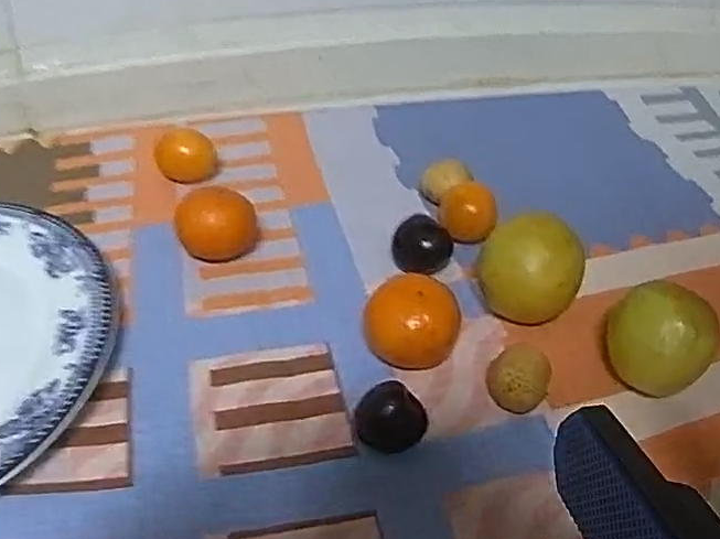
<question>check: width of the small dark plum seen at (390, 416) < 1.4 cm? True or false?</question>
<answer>False.</answer>
